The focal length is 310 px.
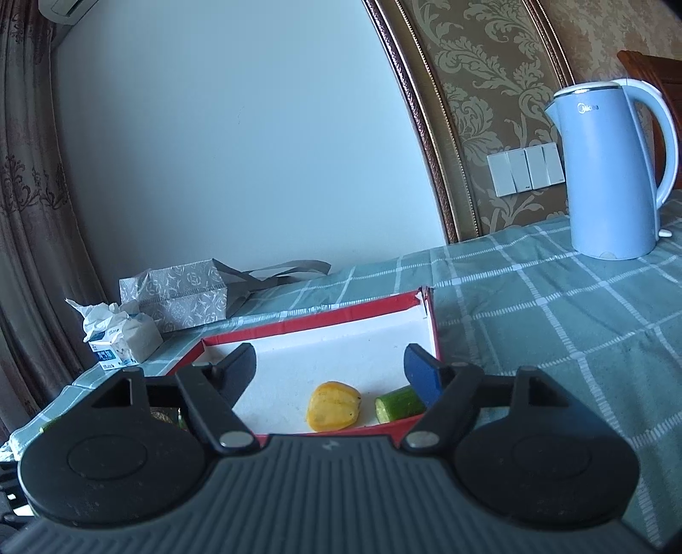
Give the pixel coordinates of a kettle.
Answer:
[610, 170]

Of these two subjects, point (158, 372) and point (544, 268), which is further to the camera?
point (158, 372)

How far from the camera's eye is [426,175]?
0.666m

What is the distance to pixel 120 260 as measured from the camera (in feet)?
3.300

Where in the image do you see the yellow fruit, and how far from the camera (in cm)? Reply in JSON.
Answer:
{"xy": [335, 405], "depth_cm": 23.3}

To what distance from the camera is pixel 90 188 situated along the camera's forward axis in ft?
3.092

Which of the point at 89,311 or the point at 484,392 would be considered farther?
the point at 89,311

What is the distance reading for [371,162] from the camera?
27.31 inches

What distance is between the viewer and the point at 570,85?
0.453m

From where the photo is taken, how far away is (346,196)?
73.6 centimetres

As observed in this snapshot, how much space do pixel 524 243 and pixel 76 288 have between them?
4.389 ft

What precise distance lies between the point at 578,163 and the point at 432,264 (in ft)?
0.955

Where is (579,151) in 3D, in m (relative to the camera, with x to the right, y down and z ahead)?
(0.333, -0.159, 0.301)

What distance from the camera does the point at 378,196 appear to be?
0.716 meters

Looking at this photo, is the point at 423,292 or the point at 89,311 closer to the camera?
the point at 423,292

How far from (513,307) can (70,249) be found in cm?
139.5

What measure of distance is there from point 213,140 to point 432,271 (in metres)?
0.667

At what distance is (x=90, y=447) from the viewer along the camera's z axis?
4.3cm

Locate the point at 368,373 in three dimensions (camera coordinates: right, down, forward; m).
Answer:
(0.038, 0.097, 0.292)
